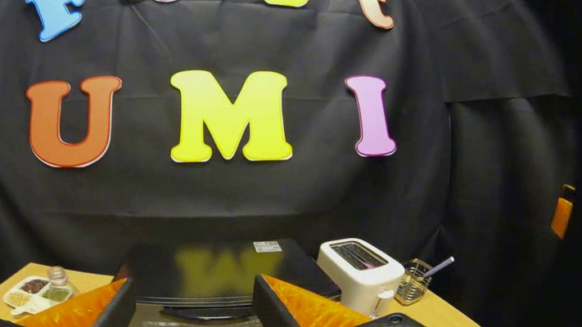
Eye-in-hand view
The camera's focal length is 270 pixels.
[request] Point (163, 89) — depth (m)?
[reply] 0.622 meters.
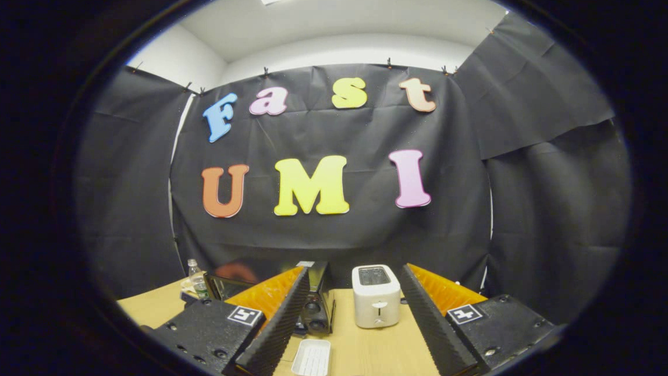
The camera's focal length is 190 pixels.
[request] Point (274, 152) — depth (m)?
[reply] 0.901 meters.
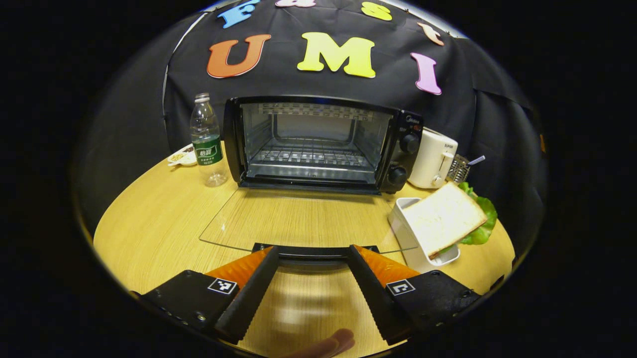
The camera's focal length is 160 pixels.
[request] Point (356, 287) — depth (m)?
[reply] 0.150 meters.
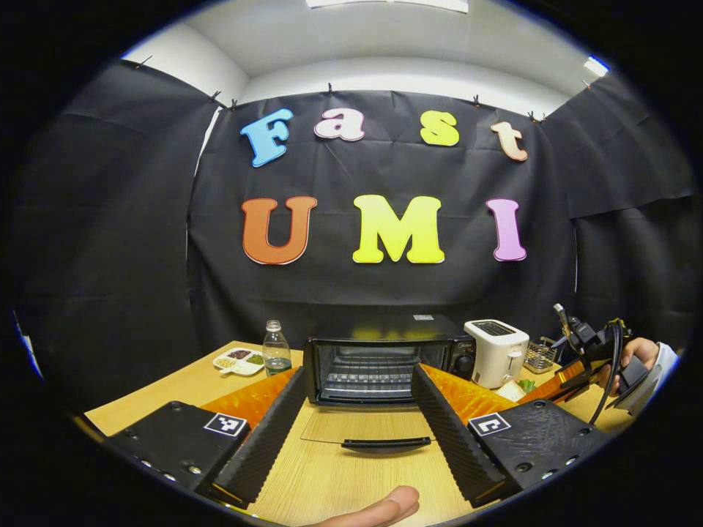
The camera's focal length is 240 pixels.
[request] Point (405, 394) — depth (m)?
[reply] 0.398 meters.
